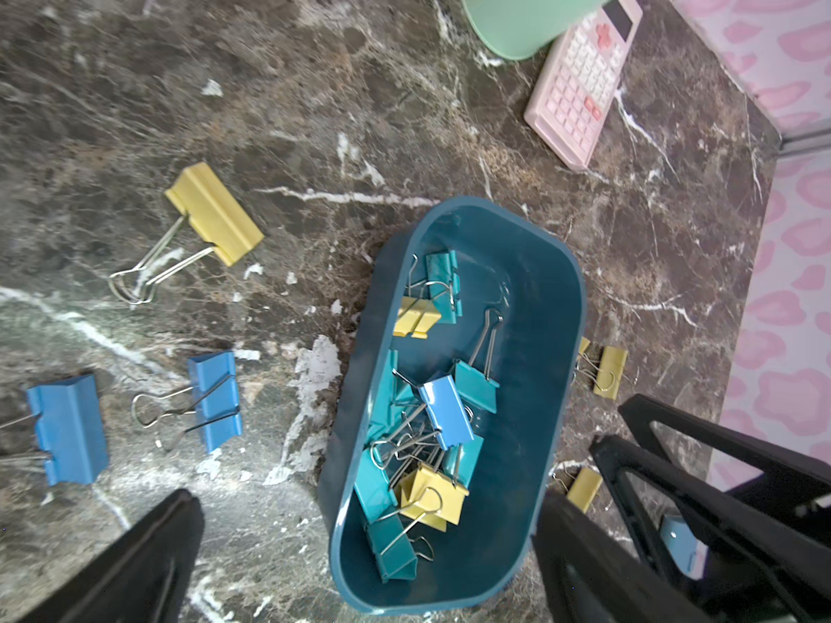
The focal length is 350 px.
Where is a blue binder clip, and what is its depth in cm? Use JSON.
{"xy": [63, 403], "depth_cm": 17.7}
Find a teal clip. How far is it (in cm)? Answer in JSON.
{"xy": [441, 262], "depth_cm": 26.8}
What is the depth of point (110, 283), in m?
0.19
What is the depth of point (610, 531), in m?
0.42
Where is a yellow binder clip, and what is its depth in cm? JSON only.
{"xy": [209, 208], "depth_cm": 19.3}
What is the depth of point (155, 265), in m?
0.20
